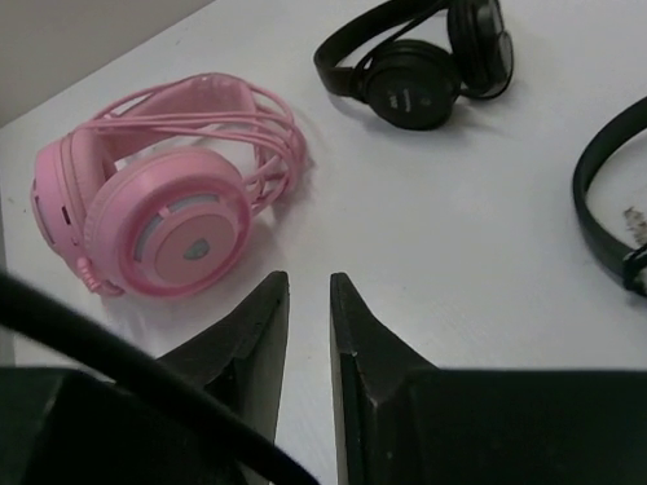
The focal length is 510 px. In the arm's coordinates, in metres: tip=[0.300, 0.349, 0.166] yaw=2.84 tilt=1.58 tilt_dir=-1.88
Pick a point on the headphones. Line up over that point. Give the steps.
Headphones: pixel (409, 79)
Going straight down, the gripper lands at: (402, 439)
Gap right in the picture ≈ 0.036 m
Gap up in the picture ≈ 0.215 m
Picture right, in the arm's axes = (cos(yaw), sin(yaw)) = (cos(2.84), sin(2.84)) = (-0.955, 0.297)
Picture up, in the arm's axes = (-sin(yaw), cos(yaw)) = (-0.297, -0.955)
Move = gap right * picture right + gap up * picture up = 0.036 * (-0.955, 0.297) + 0.215 * (-0.297, -0.955) = (-0.098, -0.195) m
New position = tip + move = (0.300, 0.349) + (-0.098, -0.195) = (0.202, 0.154) m
Distance to move = sqrt((-0.098)^2 + (-0.195)^2) = 0.218 m
Lined up already (within 0.02 m)? 0.218 >= 0.02, so no
